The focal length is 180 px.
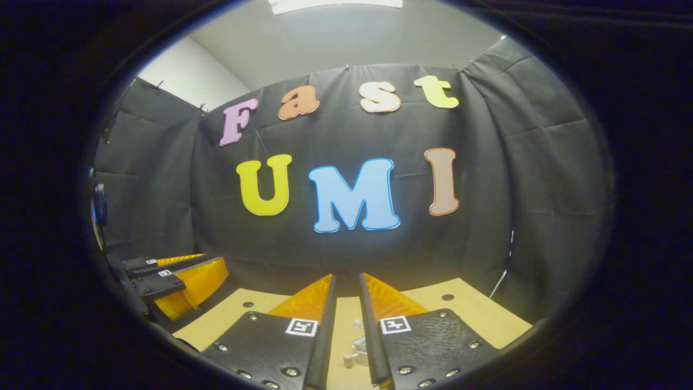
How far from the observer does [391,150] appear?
0.63 m

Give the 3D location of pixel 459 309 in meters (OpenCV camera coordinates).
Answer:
(0.415, 0.396, 0.438)

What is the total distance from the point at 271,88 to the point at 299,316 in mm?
1126

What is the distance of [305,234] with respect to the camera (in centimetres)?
68.4

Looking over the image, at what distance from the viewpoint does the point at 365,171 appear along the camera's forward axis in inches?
24.81

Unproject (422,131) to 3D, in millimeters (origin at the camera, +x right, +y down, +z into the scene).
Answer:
(322, -373, 610)

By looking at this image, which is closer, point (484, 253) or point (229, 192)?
point (484, 253)

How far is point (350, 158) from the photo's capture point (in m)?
0.65

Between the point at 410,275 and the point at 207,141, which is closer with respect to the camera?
the point at 410,275

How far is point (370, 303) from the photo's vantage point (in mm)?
96

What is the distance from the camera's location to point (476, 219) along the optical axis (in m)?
0.59

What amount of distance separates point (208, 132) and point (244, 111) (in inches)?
11.26

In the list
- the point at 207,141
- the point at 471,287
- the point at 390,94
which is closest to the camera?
the point at 471,287

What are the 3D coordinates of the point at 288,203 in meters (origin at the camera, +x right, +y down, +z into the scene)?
(-0.217, -0.039, 0.690)

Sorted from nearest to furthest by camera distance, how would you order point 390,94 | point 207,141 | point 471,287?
point 471,287
point 390,94
point 207,141

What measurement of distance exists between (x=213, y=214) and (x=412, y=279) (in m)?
1.03

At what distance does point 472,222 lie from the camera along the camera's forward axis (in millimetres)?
598

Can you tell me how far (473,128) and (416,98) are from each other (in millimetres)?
310

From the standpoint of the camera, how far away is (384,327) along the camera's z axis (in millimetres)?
65

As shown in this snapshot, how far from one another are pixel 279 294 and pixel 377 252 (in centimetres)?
51.4

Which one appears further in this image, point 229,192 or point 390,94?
point 229,192

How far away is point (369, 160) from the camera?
636 mm
